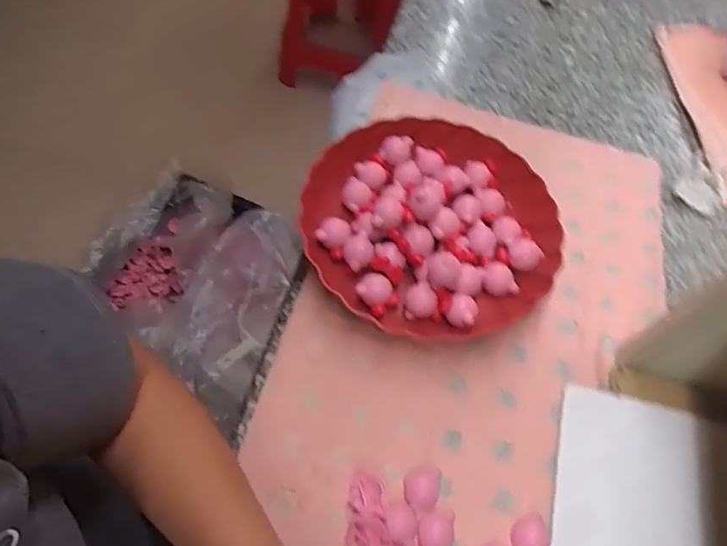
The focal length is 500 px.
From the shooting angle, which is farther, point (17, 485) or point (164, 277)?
point (164, 277)

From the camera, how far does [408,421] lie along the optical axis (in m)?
0.422

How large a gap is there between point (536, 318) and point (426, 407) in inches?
5.34

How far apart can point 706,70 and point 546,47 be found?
20.9cm

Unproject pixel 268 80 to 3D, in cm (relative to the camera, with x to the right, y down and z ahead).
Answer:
(-31.2, -62.8, 165.2)

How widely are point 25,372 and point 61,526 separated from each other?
4.11 inches

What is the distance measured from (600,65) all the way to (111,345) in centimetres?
67.7

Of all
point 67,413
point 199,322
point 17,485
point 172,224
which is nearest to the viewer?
point 17,485

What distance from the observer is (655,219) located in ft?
1.843

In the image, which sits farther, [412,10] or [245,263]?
[245,263]

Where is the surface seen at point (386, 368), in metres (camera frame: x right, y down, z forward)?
(0.020, 0.083, 0.441)

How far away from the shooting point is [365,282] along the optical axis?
45.5 centimetres

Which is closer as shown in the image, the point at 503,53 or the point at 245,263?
the point at 503,53

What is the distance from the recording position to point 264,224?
3.582 ft

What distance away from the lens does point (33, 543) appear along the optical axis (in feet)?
0.841

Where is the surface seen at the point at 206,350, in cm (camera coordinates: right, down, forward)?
(-30.6, 15.1, 98.3)

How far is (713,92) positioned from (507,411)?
1.771ft

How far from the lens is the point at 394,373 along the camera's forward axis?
0.439 m

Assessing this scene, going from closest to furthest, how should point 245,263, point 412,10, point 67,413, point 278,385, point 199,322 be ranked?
point 67,413 → point 278,385 → point 412,10 → point 199,322 → point 245,263

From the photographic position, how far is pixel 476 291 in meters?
0.464

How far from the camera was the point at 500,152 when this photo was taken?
518 mm

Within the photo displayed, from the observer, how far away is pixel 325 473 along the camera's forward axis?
1.315 feet

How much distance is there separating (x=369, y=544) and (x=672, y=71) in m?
0.702
